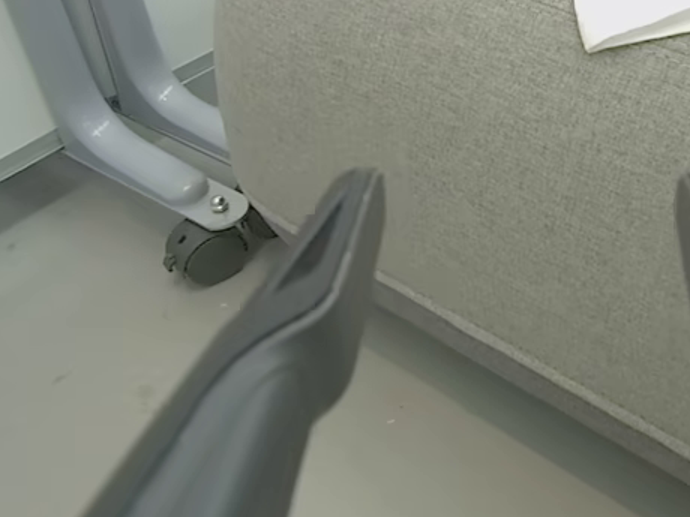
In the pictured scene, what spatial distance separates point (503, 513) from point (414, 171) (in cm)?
26.5

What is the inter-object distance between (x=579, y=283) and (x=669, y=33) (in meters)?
0.143

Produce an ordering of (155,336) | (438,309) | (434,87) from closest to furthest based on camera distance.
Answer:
1. (434,87)
2. (438,309)
3. (155,336)

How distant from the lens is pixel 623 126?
1.086 ft

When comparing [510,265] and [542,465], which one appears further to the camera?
[542,465]

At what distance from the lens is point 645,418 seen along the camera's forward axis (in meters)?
0.421

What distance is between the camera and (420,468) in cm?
56.3

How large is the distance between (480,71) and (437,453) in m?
0.316

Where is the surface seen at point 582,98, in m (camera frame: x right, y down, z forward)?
(0.115, -0.078, 0.341)

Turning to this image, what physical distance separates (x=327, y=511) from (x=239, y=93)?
30.2 centimetres

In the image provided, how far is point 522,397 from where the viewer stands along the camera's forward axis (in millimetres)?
593

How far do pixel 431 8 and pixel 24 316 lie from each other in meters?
0.487

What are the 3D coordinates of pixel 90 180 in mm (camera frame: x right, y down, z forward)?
(-262, -84, 843)

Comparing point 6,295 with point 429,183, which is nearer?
point 429,183

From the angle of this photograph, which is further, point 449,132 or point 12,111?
point 12,111

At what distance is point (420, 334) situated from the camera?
2.121 ft

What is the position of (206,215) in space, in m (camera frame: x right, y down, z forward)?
(-0.118, -0.039, 0.685)

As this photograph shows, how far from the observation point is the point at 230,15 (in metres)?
0.506

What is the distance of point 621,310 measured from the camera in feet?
1.246

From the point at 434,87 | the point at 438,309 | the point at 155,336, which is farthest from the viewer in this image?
the point at 155,336

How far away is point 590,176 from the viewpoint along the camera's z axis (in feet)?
1.153

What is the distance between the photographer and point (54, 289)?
2.396 ft

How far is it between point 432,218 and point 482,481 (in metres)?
0.223
